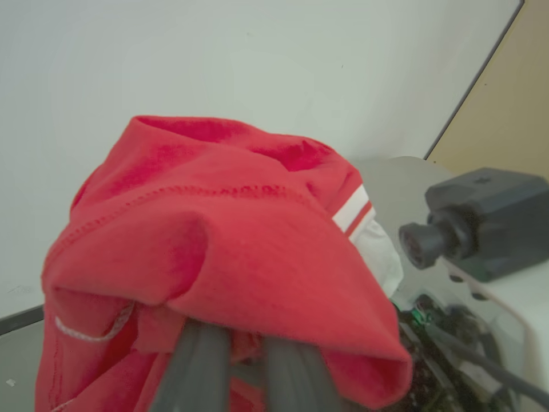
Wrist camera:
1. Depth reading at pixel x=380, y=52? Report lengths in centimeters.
81.7 cm
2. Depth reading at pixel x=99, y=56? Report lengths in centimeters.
35.4 cm
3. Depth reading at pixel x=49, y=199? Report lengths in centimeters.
41.5 cm
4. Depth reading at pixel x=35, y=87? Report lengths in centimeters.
32.1 cm
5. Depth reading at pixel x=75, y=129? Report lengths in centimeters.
38.4 cm
